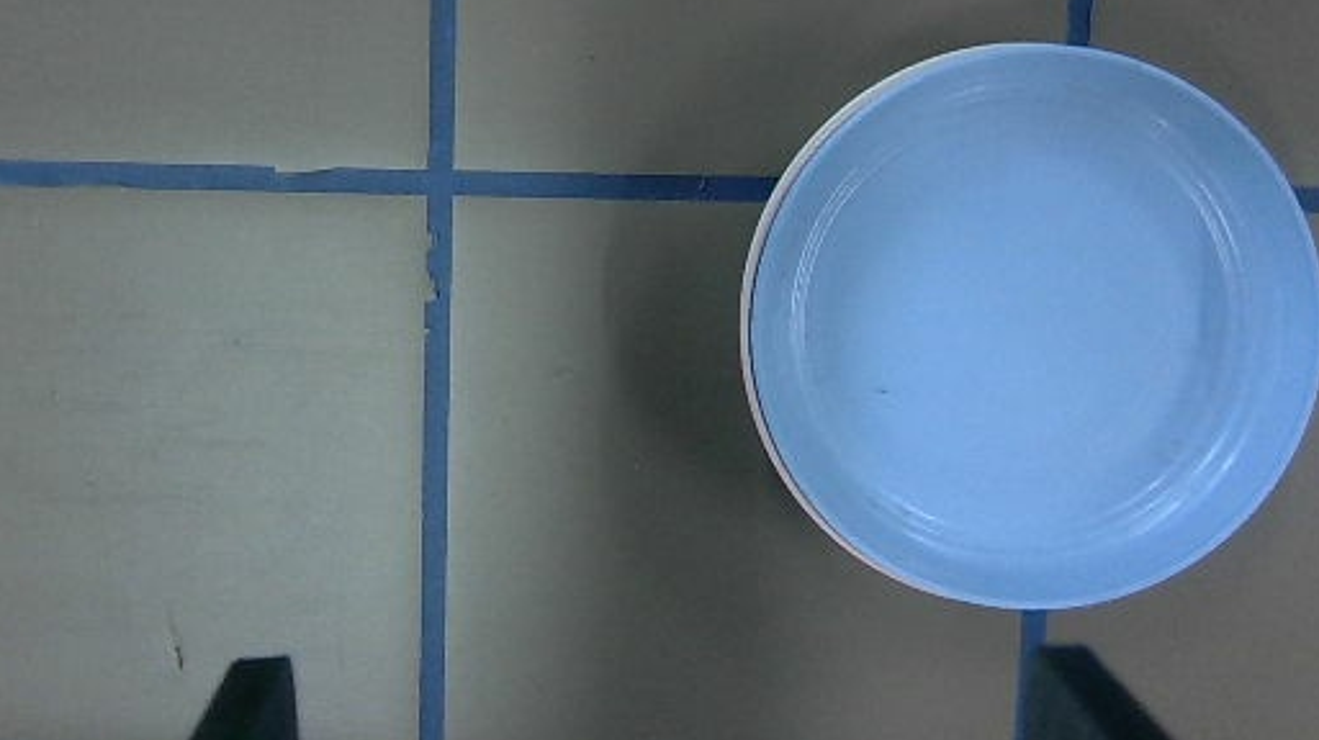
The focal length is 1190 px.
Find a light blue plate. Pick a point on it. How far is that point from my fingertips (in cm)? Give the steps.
Where the fingertips would meet: at (652, 678), depth ≈ 16.0 cm
Light blue plate: at (1034, 291), depth ≈ 46.0 cm
Forward = object depth - fingertip depth = 46.0 - 16.0 = 30.0 cm
Right of the fingertips ≈ 17.1 cm
Down from the fingertips ≈ -4.2 cm
Straight-line distance = sqrt(forward^2 + right^2 + down^2) = sqrt(30.0^2 + 17.1^2 + (-4.2)^2) = 34.8 cm
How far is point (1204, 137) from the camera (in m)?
0.43
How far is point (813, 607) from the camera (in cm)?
48.2
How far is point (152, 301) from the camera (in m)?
0.47
